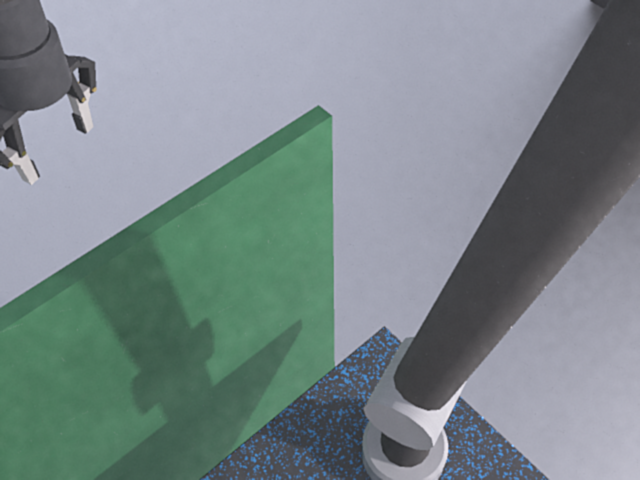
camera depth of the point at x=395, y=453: 68.8 cm.
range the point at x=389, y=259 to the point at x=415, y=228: 11.6 cm.
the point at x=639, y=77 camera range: 26.1 cm.
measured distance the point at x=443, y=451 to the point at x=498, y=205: 41.8 cm.
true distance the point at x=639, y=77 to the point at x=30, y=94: 44.9 cm.
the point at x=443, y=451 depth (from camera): 71.8 cm.
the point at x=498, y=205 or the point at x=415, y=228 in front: The point at x=498, y=205.
